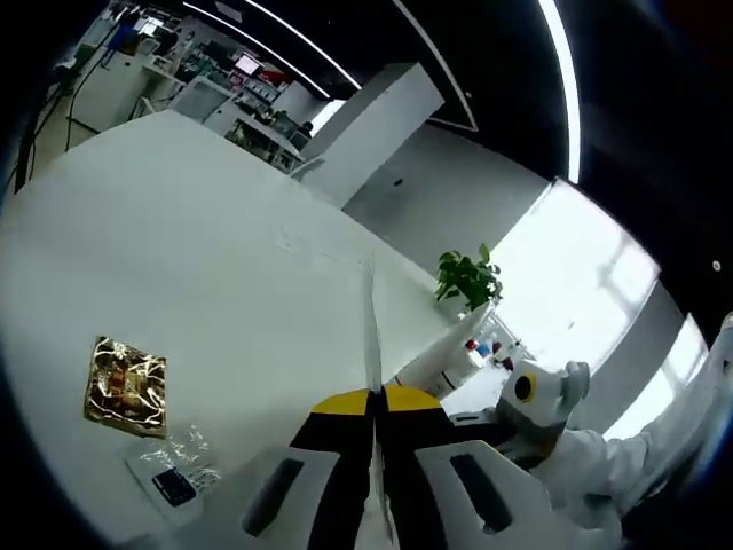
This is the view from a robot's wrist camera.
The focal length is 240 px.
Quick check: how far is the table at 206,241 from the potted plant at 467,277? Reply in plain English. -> It's about 38.8 in.
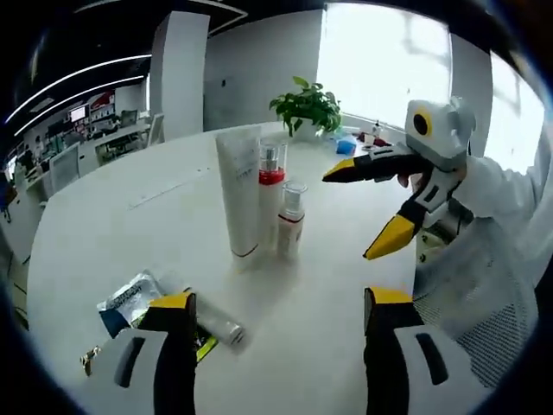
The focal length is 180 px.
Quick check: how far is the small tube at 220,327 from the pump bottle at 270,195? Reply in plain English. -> It's about 6.5 in.
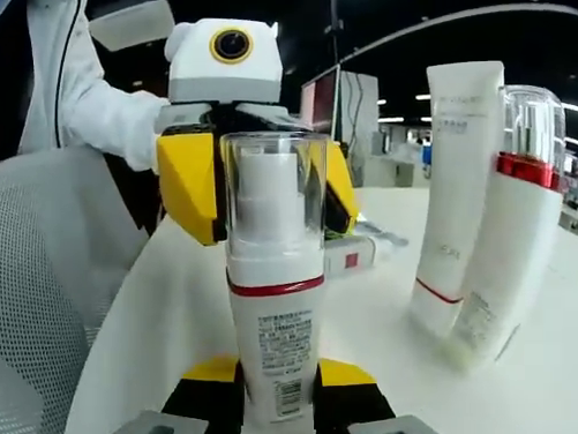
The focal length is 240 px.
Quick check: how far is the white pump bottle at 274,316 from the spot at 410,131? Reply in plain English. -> It's about 220.8 in.
